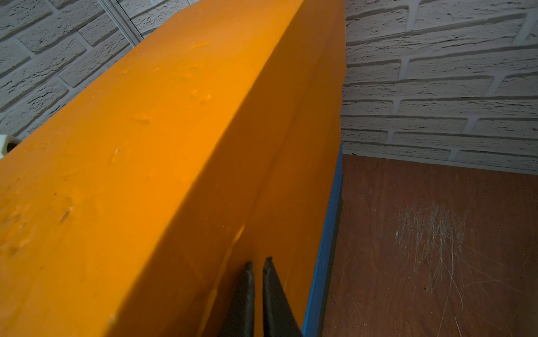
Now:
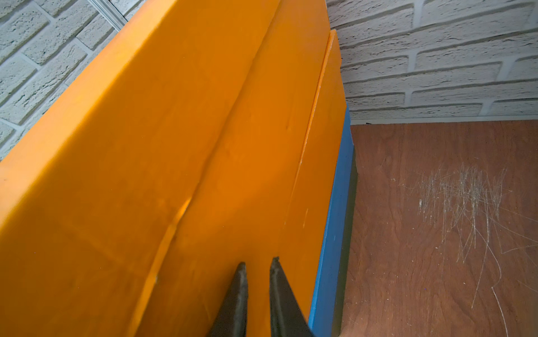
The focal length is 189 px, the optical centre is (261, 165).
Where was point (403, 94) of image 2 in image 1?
[386, 133]
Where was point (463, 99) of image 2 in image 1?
[435, 145]
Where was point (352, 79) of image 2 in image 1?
[343, 112]
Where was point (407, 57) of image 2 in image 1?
[392, 102]
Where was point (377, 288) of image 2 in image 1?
[355, 313]
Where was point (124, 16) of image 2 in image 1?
[131, 19]
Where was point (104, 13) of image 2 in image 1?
[110, 13]
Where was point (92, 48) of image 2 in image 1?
[92, 44]
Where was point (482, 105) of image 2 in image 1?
[450, 152]
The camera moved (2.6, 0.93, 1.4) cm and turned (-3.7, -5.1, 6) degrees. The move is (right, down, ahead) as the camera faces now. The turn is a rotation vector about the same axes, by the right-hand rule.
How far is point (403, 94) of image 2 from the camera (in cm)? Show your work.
Same point in image 1: (386, 133)
Lens distortion: small
Without the rotation = (386, 133) rotated by (3.7, 5.1, -6) degrees = (409, 103)
Disparity in y = 103 - 94 = 9 px, too small to triangulate
Depth ≈ 46.9 cm
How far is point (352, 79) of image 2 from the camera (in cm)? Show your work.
Same point in image 1: (343, 112)
Lens distortion: small
Without the rotation = (343, 112) rotated by (3.7, 5.1, -6) degrees = (359, 86)
Disparity in x = 359 - 352 = 7 px, too small to triangulate
Depth ≈ 49.7 cm
